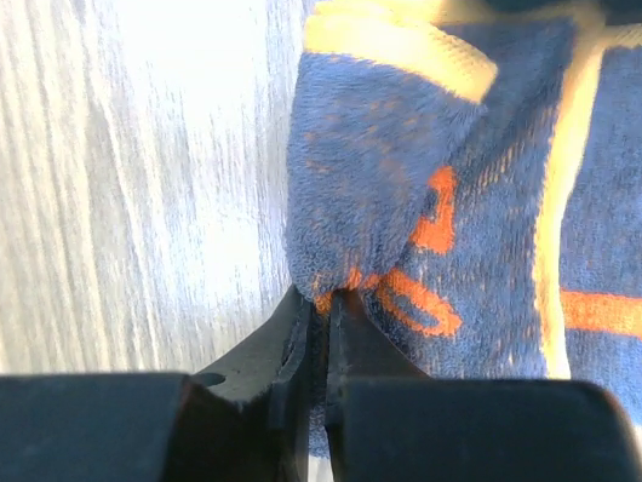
lens-to-spot at pixel (336, 34) distance - 5in
lens-to-spot at pixel (640, 431) distance - 6in
lens-to-spot at pixel (613, 15) distance - 5in
lens-to-spot at pixel (56, 136) distance - 6in
lens-to-spot at pixel (563, 327) distance - 6in
lens-to-spot at pixel (471, 0) distance - 5in
sensor-to-spot at pixel (390, 137) distance - 5in
